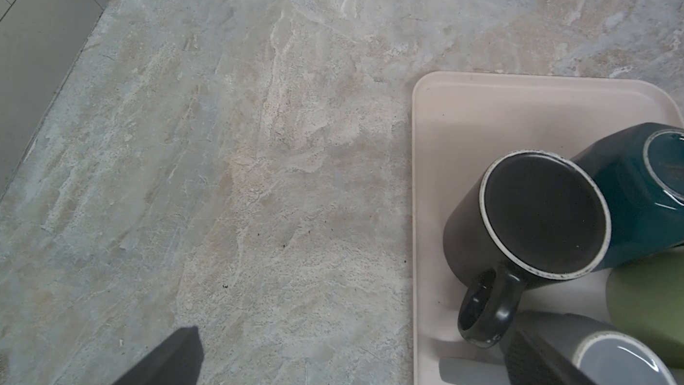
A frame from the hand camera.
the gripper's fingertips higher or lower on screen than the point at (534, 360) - higher
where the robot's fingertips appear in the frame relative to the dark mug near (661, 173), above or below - below
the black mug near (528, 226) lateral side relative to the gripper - right
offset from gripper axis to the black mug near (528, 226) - 10.5 cm to the right, then 3.8 cm down
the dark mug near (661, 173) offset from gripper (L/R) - 18.0 cm to the right
